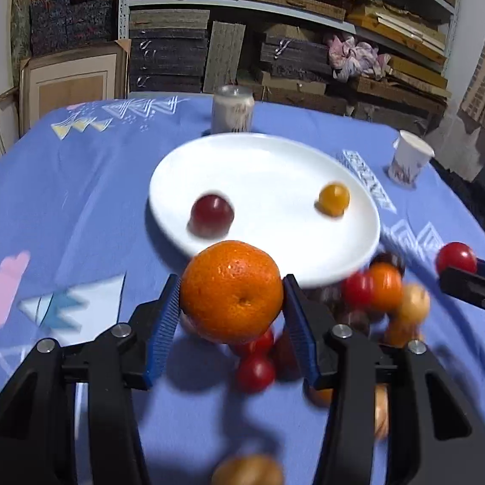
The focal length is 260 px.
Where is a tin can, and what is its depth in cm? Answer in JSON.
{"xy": [232, 114], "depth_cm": 36.2}
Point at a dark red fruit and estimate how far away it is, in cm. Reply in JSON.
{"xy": [212, 213], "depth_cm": 23.1}
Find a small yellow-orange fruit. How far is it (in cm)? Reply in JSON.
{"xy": [334, 199], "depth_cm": 28.0}
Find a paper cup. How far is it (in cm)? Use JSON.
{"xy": [409, 161], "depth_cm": 35.8}
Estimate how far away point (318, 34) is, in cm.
110.0
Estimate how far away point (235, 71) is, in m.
1.20
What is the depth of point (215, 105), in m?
0.37
